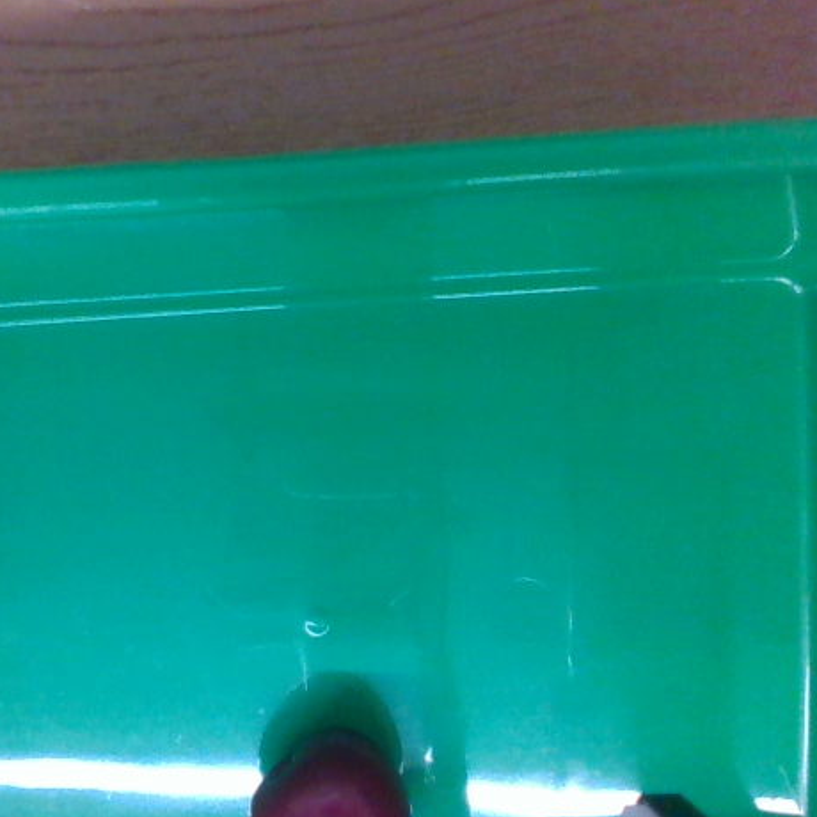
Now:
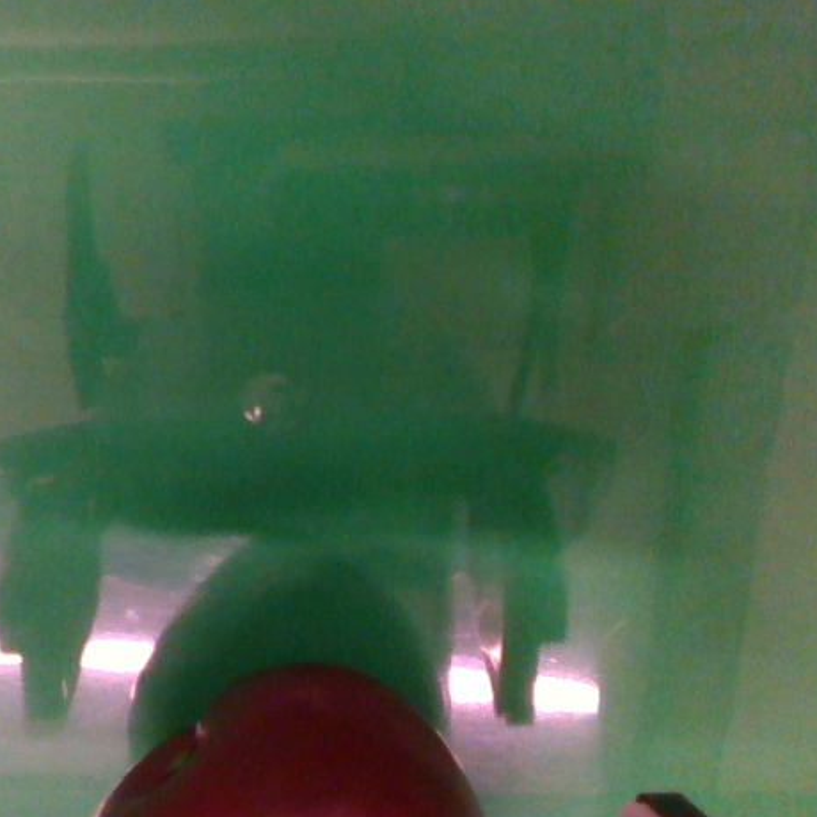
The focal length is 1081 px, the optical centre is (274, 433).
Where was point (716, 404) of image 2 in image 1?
[492, 619]
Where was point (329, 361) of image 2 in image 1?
[337, 606]
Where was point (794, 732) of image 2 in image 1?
[542, 755]
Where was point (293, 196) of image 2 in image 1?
[320, 545]
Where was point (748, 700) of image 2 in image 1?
[520, 741]
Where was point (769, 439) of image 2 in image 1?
[514, 632]
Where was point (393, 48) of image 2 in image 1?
[355, 492]
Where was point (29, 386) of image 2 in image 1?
[219, 620]
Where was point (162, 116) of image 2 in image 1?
[269, 518]
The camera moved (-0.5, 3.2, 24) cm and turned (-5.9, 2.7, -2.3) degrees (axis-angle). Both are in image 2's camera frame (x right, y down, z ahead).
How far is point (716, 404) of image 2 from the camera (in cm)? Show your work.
In image 1: (492, 619)
Lens distortion: small
With the camera's turn undone = (492, 619) rotated by (5.9, -2.7, 2.3) degrees = (432, 512)
Parallax in x = 432 - 716 = -284 px
Pixels from centre = 432 - 274 = 158 px
Depth = (focal length * move right - pixels from centre * move ahead) / parallax = (1081 * (-0.5) - 158 * 24) / (-284) = (-540.5 - 3792) / (-284) = -4332.5 / (-284) = 15.3 cm
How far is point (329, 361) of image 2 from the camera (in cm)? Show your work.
In image 1: (337, 606)
Lens distortion: small
With the camera's turn undone = (337, 606) rotated by (5.9, -2.7, 2.3) degrees = (281, 494)
Parallax in y = 494 - 361 = 133 px
Pixels from centre = 494 - 433 = 61 px
Depth = (focal length * move down - pixels from centre * move ahead) / parallax = (1081 * 3.2 - 61 * 24) / 133 = (3459.2 - 1464) / 133 = 1995.2 / 133 = 15.0 cm
